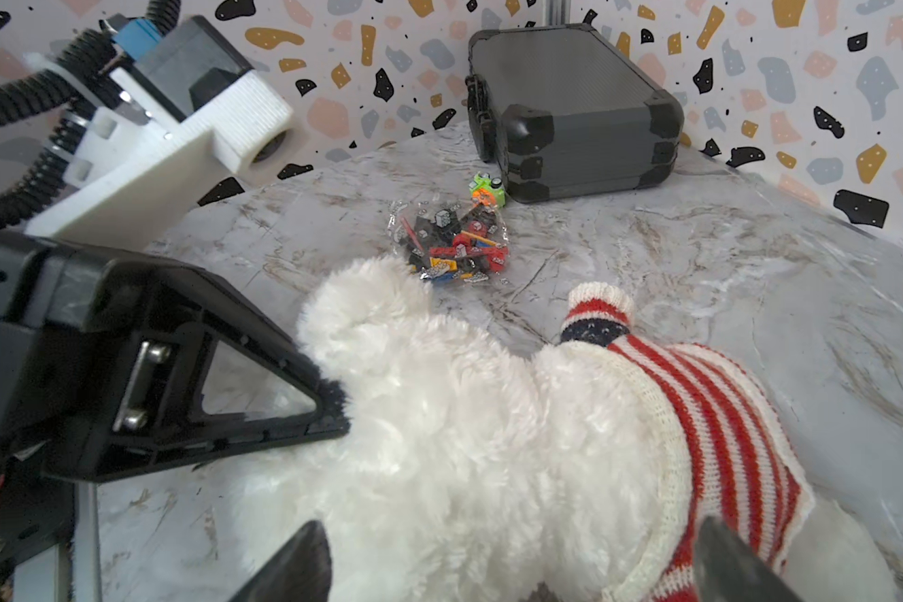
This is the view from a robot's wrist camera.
Operator: left or right for the striped knit sweater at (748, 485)
Robot: right
